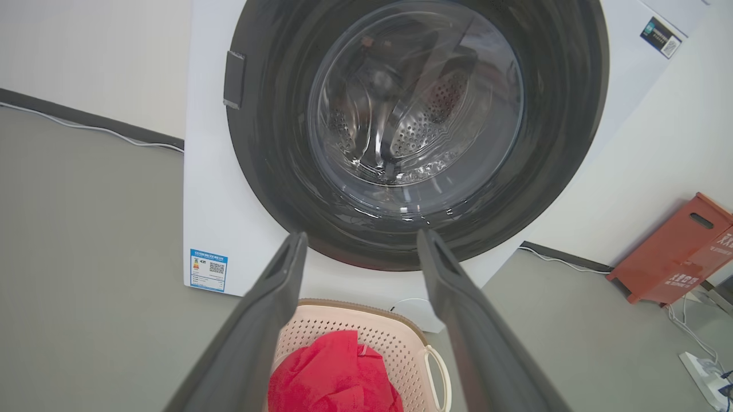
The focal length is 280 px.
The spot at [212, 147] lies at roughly 0.397 meters from the camera.
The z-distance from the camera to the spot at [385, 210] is 0.468 meters.
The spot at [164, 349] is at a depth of 0.484 meters.
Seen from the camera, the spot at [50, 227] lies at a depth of 0.589 meters.
